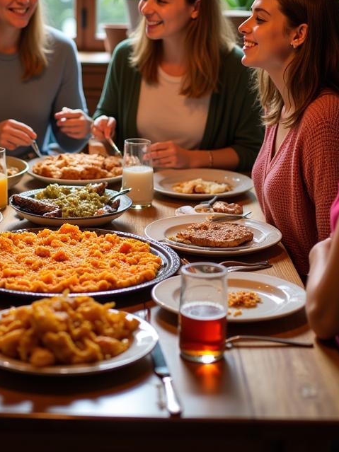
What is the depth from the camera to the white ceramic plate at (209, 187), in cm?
237.9
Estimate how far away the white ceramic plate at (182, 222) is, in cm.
186.7
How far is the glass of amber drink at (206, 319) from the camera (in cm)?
128.6
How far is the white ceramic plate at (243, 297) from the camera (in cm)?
150.0
